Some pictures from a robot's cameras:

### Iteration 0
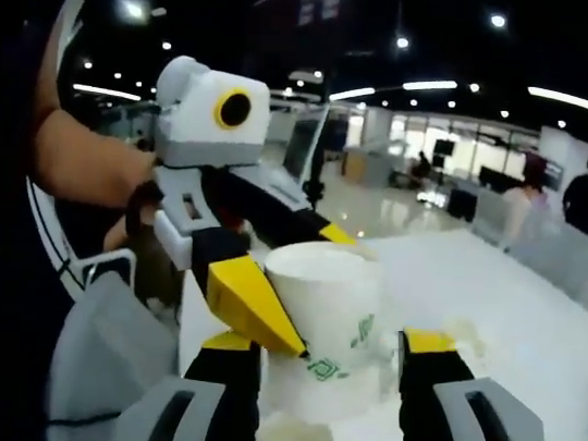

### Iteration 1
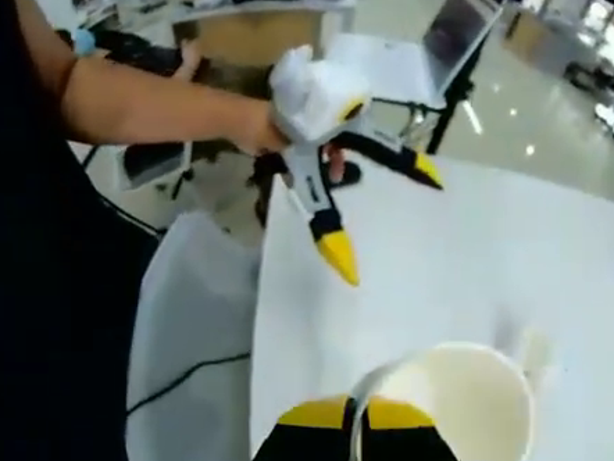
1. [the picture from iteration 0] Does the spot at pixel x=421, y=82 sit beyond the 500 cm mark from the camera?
No
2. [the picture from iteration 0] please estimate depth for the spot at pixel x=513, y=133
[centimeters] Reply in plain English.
Looking through the camera, the spot at pixel x=513, y=133 is about 310 cm away.
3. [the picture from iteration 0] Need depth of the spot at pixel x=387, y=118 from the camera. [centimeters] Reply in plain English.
The spot at pixel x=387, y=118 is at a depth of 502 cm.
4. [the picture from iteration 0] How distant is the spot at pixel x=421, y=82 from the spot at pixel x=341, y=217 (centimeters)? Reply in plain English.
The real-world distance between the spot at pixel x=341, y=217 and the spot at pixel x=421, y=82 is approximately 315 cm.
